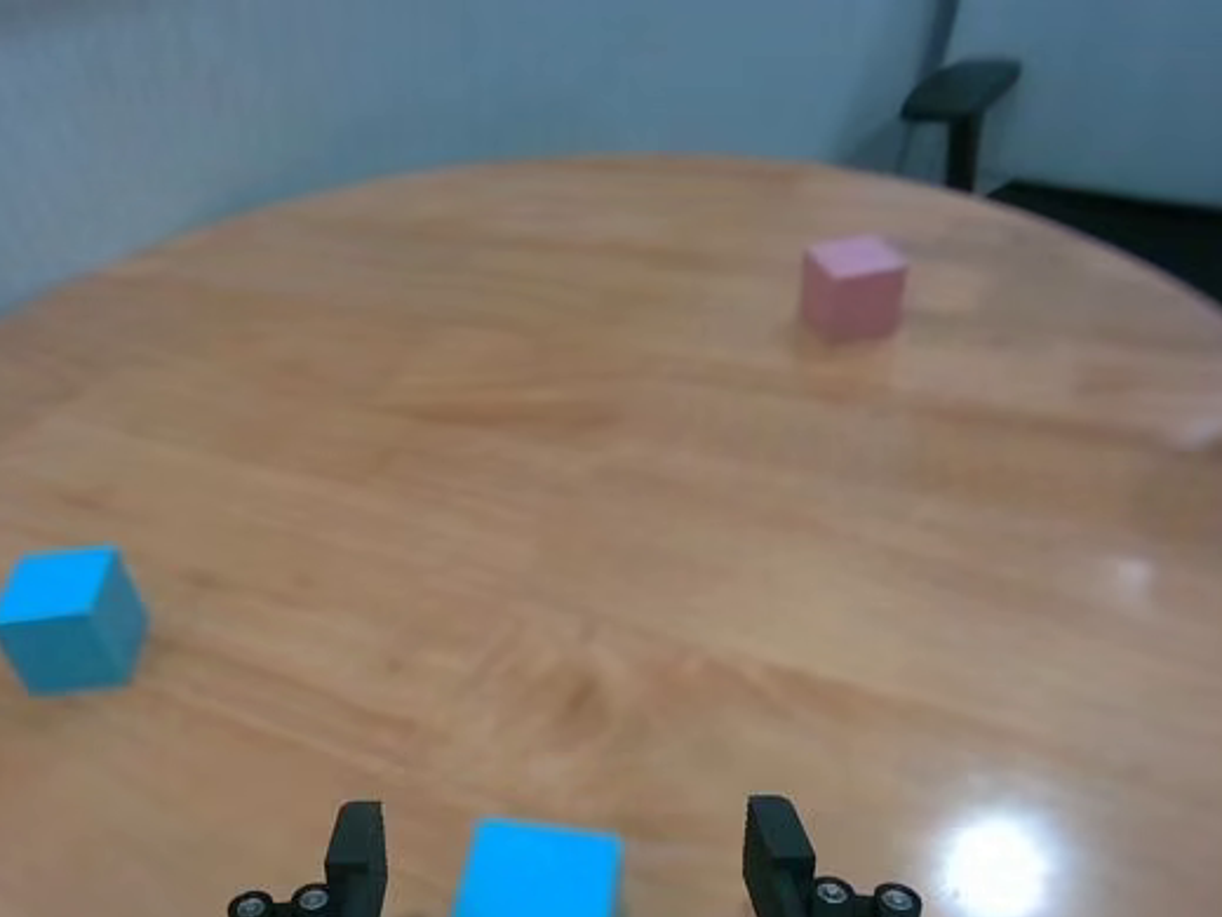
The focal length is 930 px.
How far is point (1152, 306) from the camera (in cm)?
37.1
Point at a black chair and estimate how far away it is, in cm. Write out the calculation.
Location: (962, 97)
Endpoints: (909, 94), (983, 124)
Size in pixels = sqrt((983 - 909)^2 + (124 - 94)^2) = 80 px
True size ≈ 9.2 cm
Distance = focal length * true size / size in pixels = 930 * 9.2 / 80 = 107.0 cm
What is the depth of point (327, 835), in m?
0.228
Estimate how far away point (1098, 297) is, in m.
0.380
